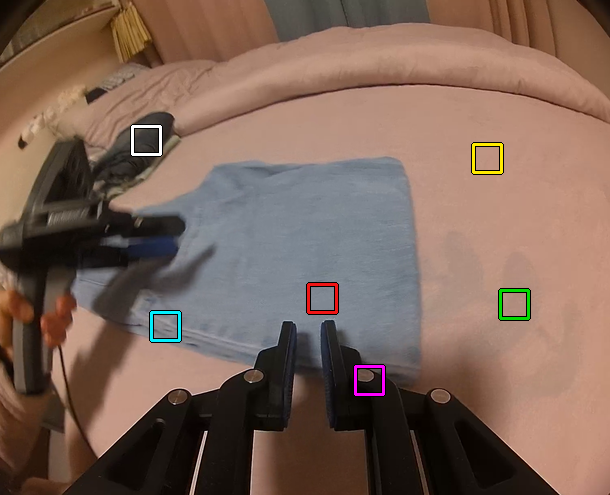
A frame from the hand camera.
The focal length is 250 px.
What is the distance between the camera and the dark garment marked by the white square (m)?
0.455
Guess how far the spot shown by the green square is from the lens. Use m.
0.108
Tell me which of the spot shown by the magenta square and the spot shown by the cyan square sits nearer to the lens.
spot shown by the magenta square
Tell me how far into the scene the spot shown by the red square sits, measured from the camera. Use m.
0.156
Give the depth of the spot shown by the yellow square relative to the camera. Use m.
0.189
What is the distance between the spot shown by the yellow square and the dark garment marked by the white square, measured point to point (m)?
0.624
